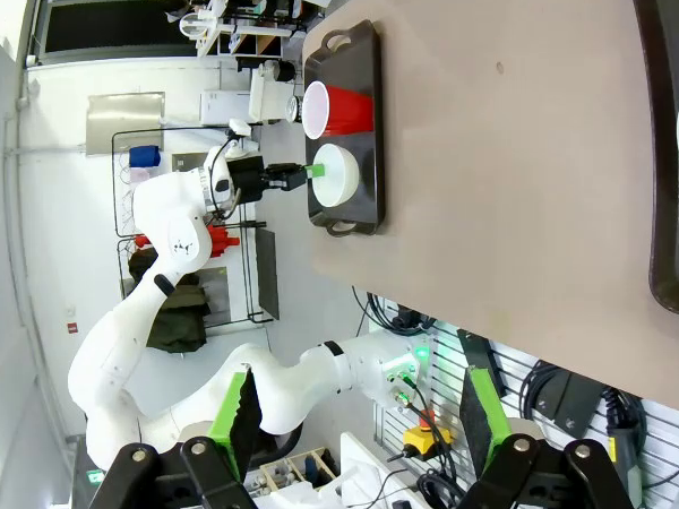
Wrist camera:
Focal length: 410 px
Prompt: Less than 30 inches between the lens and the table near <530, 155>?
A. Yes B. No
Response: A

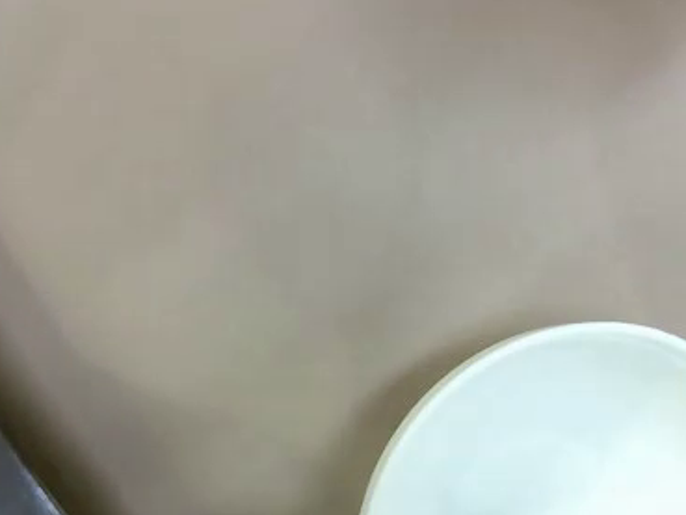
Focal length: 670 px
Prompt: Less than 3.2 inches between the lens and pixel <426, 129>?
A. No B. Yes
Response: A

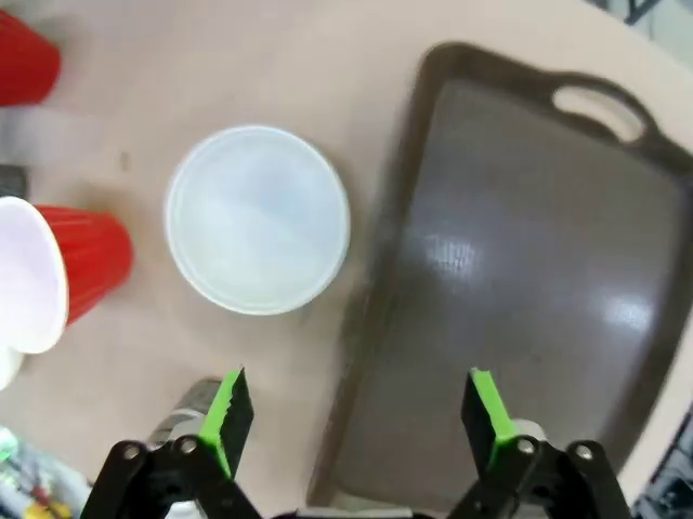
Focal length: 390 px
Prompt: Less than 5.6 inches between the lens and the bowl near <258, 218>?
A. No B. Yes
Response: A

